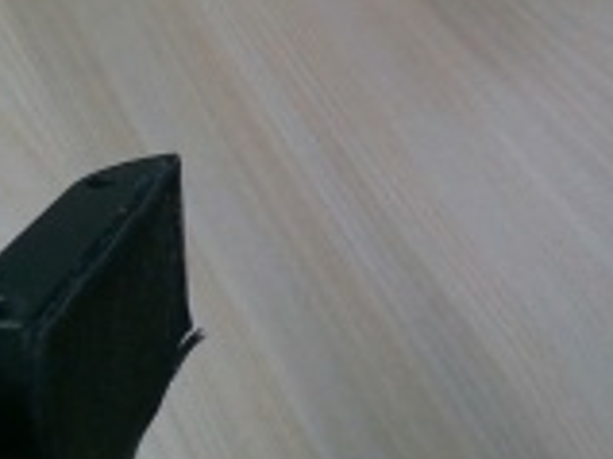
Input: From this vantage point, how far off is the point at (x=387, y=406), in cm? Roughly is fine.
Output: 20 centimetres.
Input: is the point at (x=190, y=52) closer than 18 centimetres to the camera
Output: No.
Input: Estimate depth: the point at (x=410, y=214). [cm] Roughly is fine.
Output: 21 centimetres.
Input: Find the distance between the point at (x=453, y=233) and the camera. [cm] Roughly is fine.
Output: 21 centimetres.
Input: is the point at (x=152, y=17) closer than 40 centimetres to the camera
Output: Yes.
